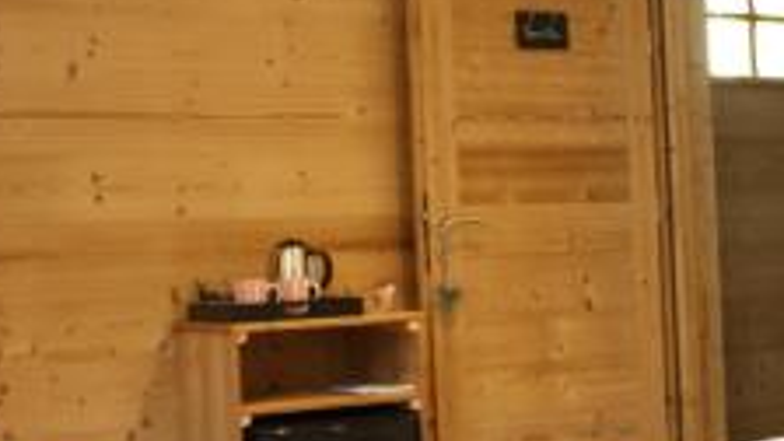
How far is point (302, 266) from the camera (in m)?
4.910
